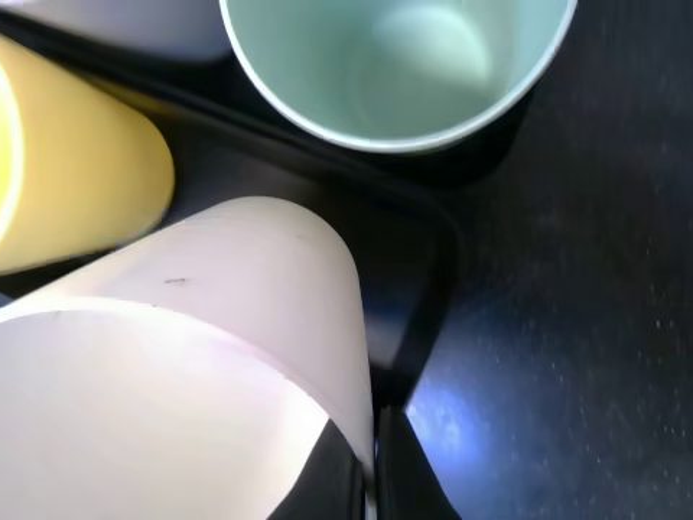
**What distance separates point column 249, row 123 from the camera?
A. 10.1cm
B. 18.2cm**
B.

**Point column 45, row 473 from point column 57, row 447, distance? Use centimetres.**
0.5cm

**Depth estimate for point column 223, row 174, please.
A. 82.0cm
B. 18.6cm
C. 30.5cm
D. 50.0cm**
B.

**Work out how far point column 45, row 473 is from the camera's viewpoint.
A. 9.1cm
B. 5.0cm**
A.

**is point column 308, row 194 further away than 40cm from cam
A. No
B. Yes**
A.

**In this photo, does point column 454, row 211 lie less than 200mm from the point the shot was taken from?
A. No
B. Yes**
B.

